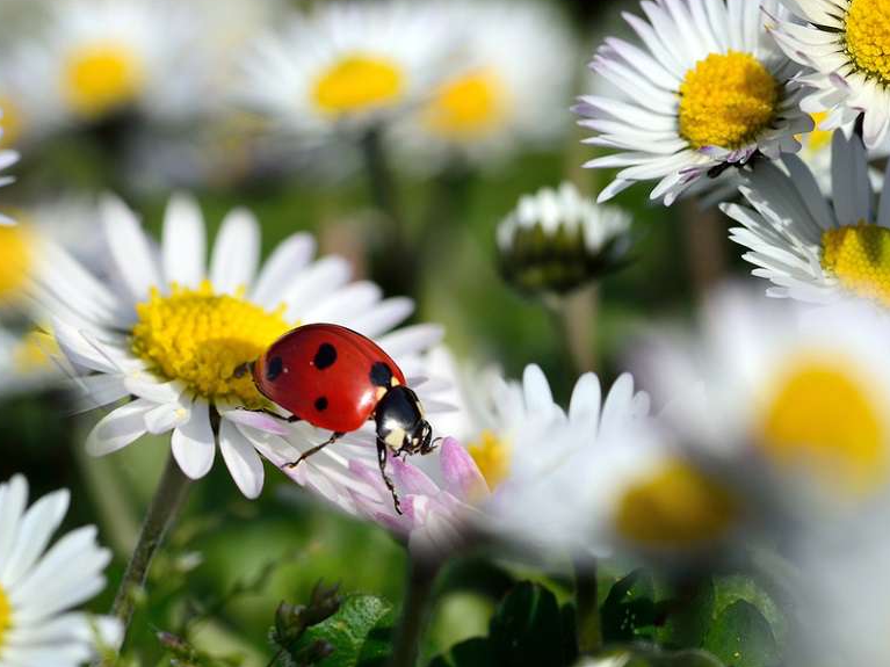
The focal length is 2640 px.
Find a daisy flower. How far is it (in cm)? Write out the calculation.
Location: (193, 327)
Endpoints: (64, 355), (406, 301)
Size in the image = √((406 - 64)² + (355 - 301)²) = 346 px
Real size ≈ 2.0 cm
Distance from the camera = focal length · real size / size in the image = 2640 · 2.0 / 346 = 15.3 cm
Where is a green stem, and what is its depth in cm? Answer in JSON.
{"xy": [124, 608], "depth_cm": 14.0}
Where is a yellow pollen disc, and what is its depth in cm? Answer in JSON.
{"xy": [207, 341], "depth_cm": 15.0}
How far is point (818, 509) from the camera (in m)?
0.11
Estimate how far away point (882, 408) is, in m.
0.11
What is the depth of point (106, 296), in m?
0.16
